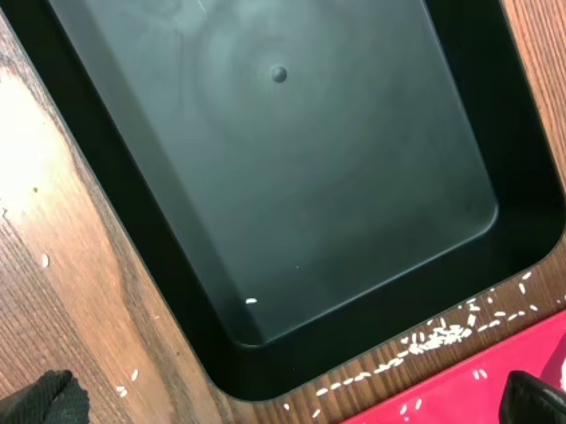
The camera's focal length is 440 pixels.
how far in front of the tool tip is the black tray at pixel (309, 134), along the approach
(Unit: mm)

152

Please report the left/right offset of the black tray from the gripper. (Unit: mm) Count left as positive.

-9

